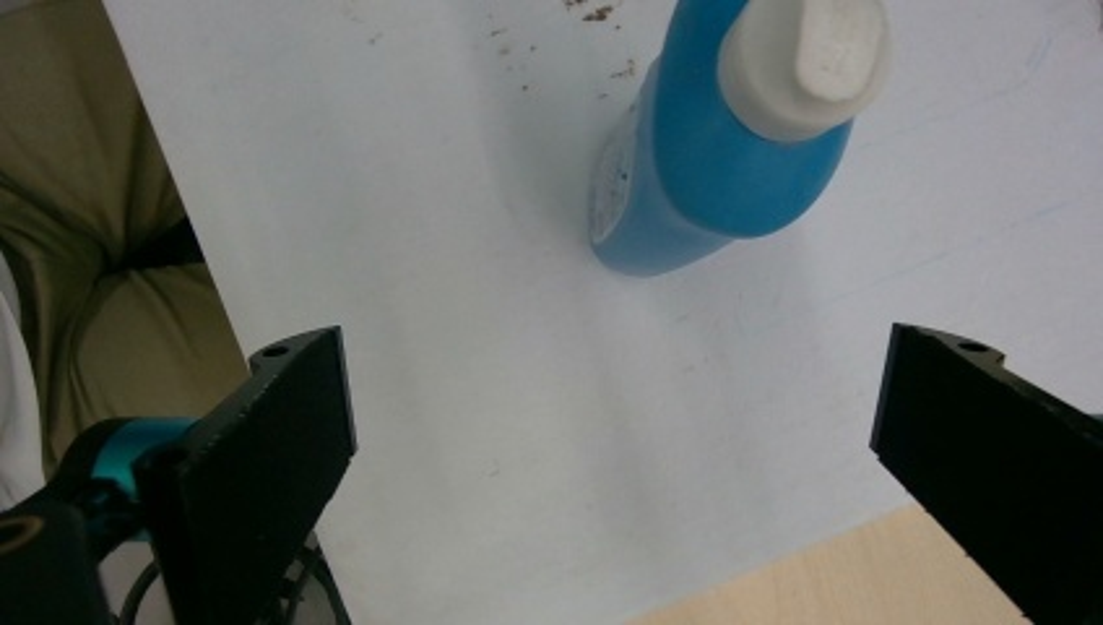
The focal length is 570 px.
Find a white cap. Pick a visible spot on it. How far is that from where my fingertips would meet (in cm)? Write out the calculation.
Where the fingertips would meet: pixel (595, 344), depth: about 11.2 cm
White cap: pixel (802, 69), depth: about 10.5 cm
Ahead = object depth - fingertip depth = 10.5 - 11.2 = -0.7 cm
Right of the fingertips: about 3.8 cm
Down from the fingertips: about -5.2 cm
Total distance = sqrt(ahead^2 + right^2 + down^2) = sqrt((-0.7)^2 + 3.8^2 + (-5.2)^2) = 6.5 cm
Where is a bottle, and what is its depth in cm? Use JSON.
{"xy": [768, 71], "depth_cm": 11.1}
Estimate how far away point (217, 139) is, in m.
0.290
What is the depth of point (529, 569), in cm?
30.3
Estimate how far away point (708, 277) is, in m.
0.307
